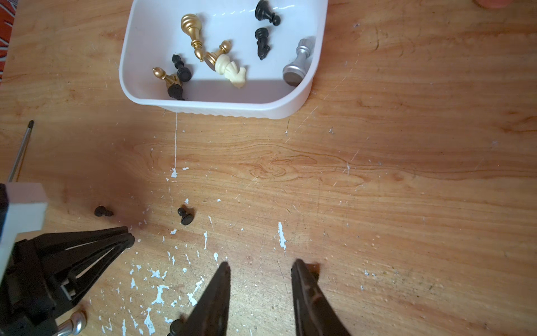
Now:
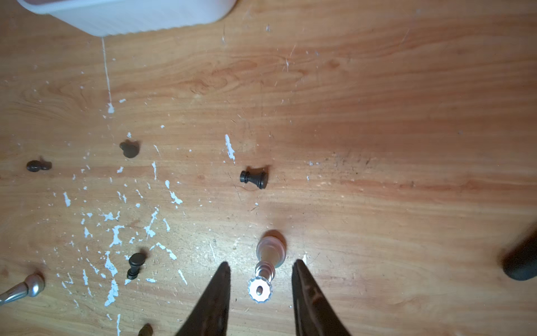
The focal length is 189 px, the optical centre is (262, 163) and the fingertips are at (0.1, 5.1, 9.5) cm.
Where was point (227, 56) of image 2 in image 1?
[288, 148]
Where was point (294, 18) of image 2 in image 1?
[359, 126]
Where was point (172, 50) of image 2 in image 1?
[237, 133]
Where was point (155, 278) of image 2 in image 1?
out of view
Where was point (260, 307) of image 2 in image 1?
out of view
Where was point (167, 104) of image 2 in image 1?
[226, 180]
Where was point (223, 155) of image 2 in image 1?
[274, 241]
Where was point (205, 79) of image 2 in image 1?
[265, 165]
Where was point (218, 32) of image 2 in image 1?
[282, 126]
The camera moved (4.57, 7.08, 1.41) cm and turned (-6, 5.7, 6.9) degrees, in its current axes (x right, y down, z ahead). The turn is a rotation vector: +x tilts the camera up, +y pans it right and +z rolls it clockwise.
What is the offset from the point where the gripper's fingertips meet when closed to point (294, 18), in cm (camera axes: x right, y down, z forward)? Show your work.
Match in image 1: (359, 126)
Lens distortion: small, but non-square pixels can throw off triangulation
Depth: about 19.8 cm
Right of the camera: about 3.4 cm
Down from the camera: about -14.2 cm
From the fingertips = (right, down, depth) - fingertips = (3.4, -14.2, 19.8) - (0.1, 5.1, 9.5) = (3.3, -19.3, 10.3) cm
Would closing now pinch that exact spot? no
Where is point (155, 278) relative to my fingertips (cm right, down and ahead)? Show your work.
Match in image 1: out of view, so can't triangulate
Depth: about 23.9 cm
Right of the camera: about -13.6 cm
Down from the camera: about 13.6 cm
From the fingertips = (right, down, depth) - fingertips = (-13.6, 13.6, 23.9) - (0.1, 5.1, 9.5) = (-13.7, 8.5, 14.4) cm
Would closing now pinch that exact spot? no
